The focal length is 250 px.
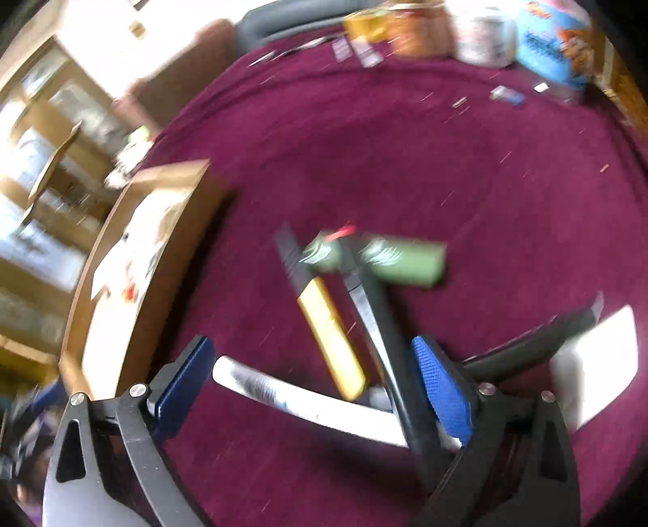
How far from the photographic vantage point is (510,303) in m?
0.104

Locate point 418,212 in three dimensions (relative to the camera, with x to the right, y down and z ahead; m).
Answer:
(0.067, -0.034, 0.145)

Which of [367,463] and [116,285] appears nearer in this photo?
[367,463]

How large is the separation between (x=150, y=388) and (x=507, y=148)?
0.853 ft

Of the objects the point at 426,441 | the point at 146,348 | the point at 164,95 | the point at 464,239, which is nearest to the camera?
the point at 426,441

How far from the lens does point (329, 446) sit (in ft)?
0.362

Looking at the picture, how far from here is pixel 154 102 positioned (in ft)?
2.949

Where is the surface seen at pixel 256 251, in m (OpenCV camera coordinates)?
(-0.040, -0.011, 0.181)

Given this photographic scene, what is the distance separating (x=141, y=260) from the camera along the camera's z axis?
0.733ft

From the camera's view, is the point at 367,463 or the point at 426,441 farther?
the point at 367,463

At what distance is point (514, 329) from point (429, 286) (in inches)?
2.27

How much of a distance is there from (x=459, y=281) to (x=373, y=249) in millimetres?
52

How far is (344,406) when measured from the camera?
0.339 ft

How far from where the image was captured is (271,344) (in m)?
0.147

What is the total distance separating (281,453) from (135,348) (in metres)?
0.137

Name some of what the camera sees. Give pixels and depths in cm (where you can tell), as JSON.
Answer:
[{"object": "yellow pen", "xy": [332, 337], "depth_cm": 12.9}, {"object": "tray", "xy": [138, 292]}, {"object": "white adapter", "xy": [595, 361]}, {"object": "black pen", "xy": [377, 324], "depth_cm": 10.7}, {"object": "white marker", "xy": [308, 401], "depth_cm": 10.9}]

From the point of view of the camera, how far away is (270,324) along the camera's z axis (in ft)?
0.502

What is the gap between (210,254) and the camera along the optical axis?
0.198 metres
